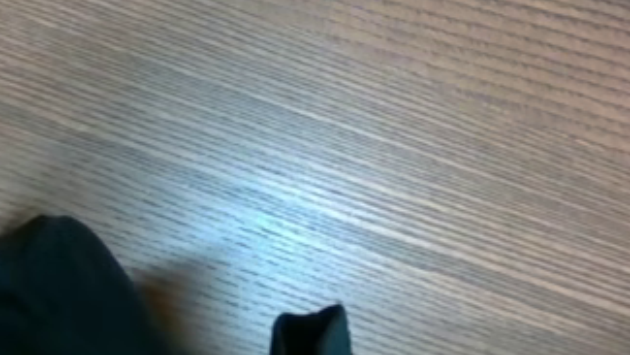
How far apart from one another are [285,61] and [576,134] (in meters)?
0.159

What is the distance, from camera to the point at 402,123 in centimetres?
33.3

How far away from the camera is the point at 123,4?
0.969 feet

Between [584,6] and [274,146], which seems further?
[584,6]

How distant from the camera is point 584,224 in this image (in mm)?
360

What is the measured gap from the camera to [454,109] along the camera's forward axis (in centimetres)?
34.2

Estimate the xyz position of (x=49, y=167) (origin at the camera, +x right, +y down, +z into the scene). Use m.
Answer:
(-0.123, -0.005, 0.279)

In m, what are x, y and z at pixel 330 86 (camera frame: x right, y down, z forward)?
(0.006, -0.044, 0.323)

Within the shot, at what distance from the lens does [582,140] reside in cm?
36.3

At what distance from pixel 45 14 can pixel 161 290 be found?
0.140 m

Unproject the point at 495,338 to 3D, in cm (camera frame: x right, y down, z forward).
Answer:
(9.2, 8.4, 34.0)

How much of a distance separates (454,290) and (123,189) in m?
0.175

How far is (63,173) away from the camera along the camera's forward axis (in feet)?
0.920

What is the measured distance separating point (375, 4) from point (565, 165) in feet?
0.428

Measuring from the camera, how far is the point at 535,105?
14.01 inches

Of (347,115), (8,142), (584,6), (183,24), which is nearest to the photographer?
(8,142)

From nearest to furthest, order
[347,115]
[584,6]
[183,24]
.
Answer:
[183,24], [347,115], [584,6]

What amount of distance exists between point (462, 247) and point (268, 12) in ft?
0.501

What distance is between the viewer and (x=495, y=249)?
13.52 inches

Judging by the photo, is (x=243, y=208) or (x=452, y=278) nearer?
(x=243, y=208)

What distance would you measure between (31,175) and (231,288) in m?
0.108

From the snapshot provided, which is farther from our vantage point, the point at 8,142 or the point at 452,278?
the point at 452,278

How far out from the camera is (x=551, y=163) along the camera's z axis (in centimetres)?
35.6
